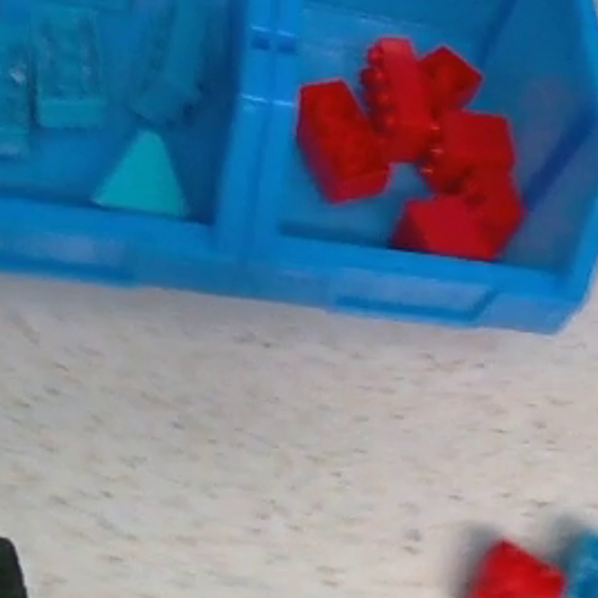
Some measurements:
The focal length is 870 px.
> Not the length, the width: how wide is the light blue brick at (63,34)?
1.2 in
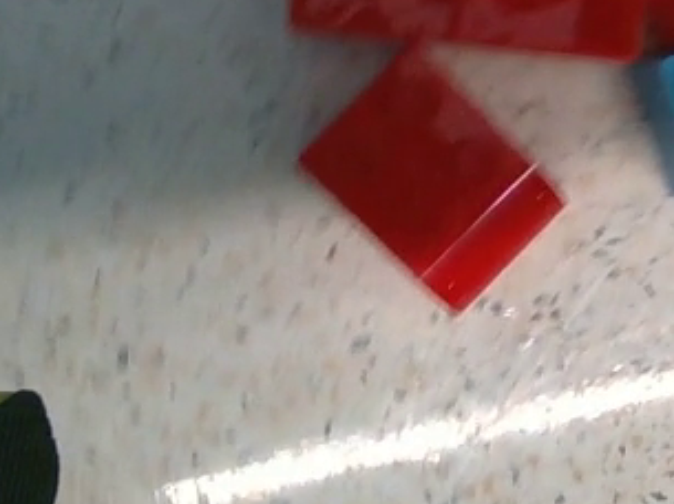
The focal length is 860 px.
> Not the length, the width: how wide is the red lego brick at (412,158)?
1.1 in
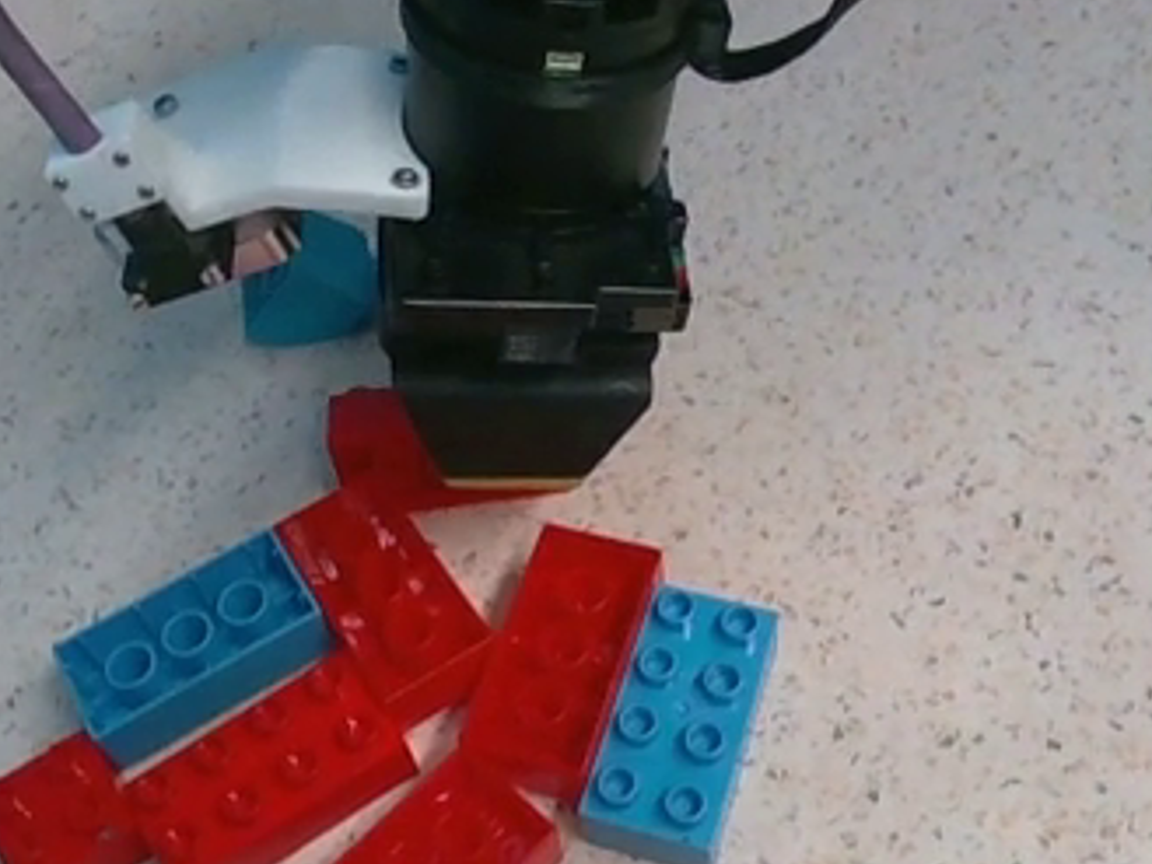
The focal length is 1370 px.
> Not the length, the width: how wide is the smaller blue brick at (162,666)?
1.5 in
